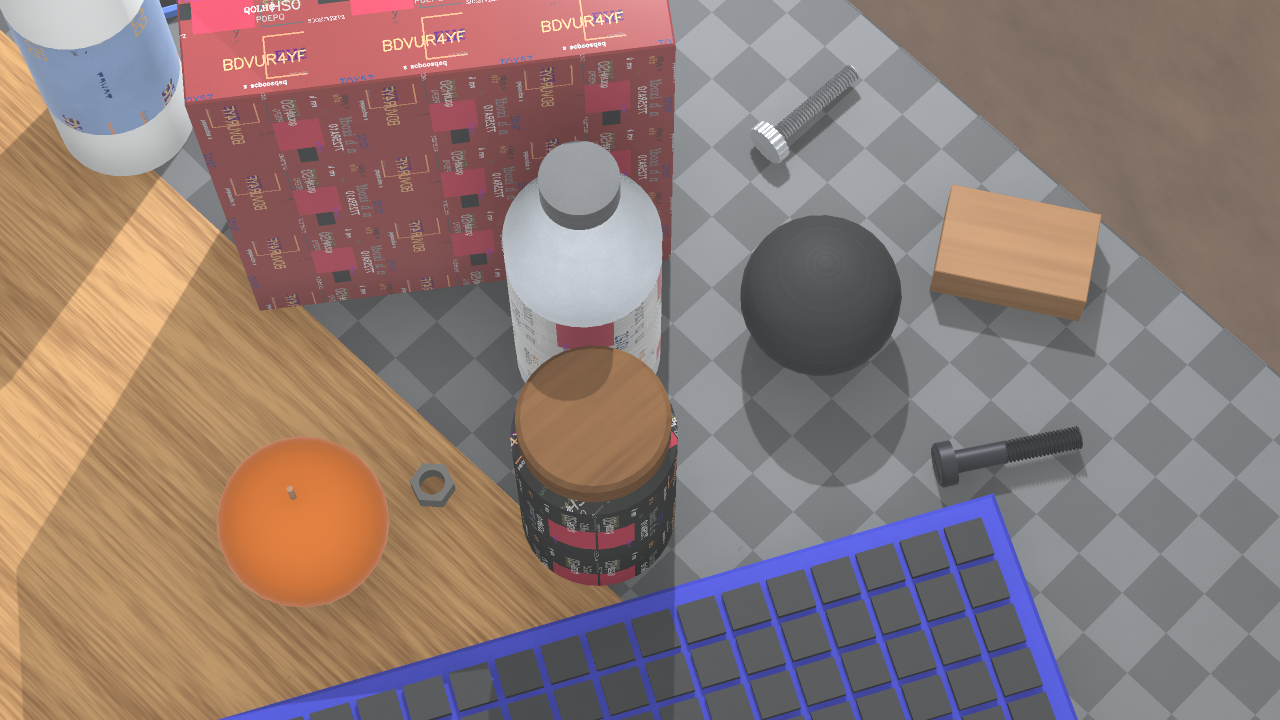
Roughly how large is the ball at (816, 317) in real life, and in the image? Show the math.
Real size ≈ 6.5 cm
Edge pixels: (806, 374), (835, 217)
Size in the image = √((835 − 806)² + (374 − 217)²) = 160 px
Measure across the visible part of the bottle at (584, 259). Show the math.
Real size ≈ 6.0 cm
Edge pixels: (505, 265), (661, 254)
Size in the image = √((661 − 505)² + (265 − 254)²) = 156 px
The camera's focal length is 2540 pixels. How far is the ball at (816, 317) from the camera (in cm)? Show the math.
Depth = focal length × real size ÷ size in the image = 2540 × 6.5 ÷ 160 = 103.2 cm
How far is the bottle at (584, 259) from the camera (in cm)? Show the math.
Depth = focal length × real size ÷ size in the image = 2540 × 6.0 ÷ 156 = 97.7 cm
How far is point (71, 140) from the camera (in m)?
1.09
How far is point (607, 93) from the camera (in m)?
0.94
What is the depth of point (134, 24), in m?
1.01
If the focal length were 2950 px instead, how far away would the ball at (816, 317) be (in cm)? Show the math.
Depth = focal length × real size ÷ size in the image = 2950 × 6.5 ÷ 160 = 119.8 cm
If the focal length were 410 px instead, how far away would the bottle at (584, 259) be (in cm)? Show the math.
Depth = focal length × real size ÷ size in the image = 410 × 6.0 ÷ 156 = 15.8 cm
